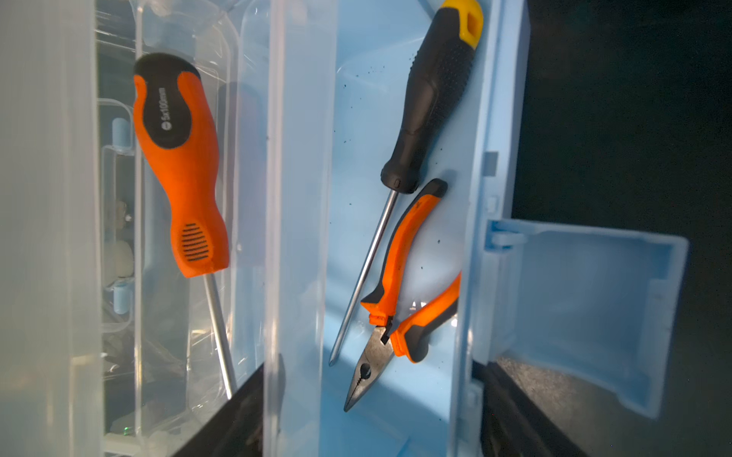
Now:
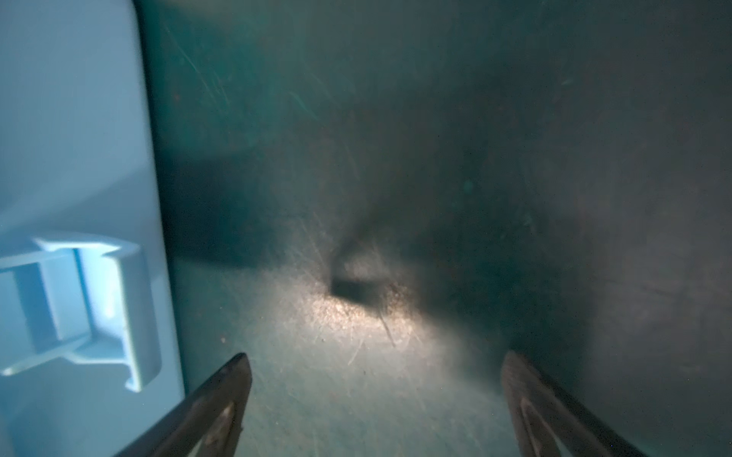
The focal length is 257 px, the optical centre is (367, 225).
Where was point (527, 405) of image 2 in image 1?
on the gripper
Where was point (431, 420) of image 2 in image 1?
out of view
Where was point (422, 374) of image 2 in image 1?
out of view
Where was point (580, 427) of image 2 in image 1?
on the gripper
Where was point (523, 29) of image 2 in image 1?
out of view
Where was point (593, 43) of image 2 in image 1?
out of view
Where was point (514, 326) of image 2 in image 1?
out of view
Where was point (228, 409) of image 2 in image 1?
on the gripper
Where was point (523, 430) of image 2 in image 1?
on the gripper
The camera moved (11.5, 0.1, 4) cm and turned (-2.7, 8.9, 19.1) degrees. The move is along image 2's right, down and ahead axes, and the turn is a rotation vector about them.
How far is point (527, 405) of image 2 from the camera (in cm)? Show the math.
Same point in image 1: it moves with the camera, so can't triangulate
Estimated depth ≈ 8.2 cm
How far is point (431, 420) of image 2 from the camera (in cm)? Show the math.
Same point in image 1: out of view, so can't triangulate
Estimated depth ≈ 11.3 cm
